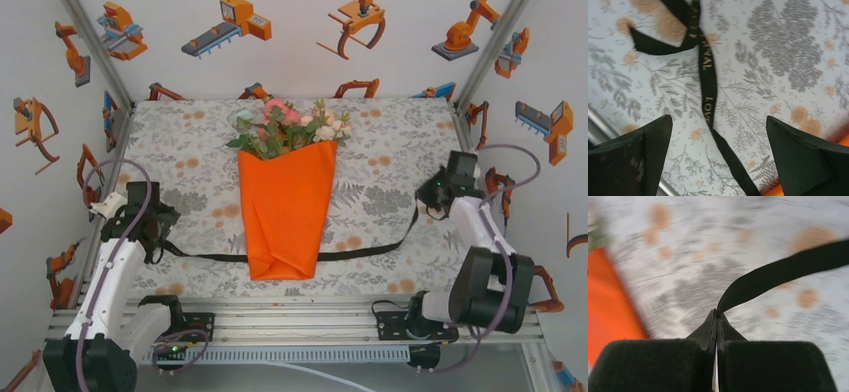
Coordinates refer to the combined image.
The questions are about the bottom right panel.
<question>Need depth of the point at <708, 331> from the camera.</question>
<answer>approximately 93 millimeters</answer>
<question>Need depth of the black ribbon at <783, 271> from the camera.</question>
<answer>approximately 188 millimeters</answer>
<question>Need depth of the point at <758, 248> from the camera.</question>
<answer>approximately 196 millimeters</answer>
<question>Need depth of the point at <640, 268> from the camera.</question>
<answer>approximately 297 millimeters</answer>
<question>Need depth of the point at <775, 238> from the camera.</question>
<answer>approximately 184 millimeters</answer>
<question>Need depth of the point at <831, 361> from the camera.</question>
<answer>approximately 193 millimeters</answer>
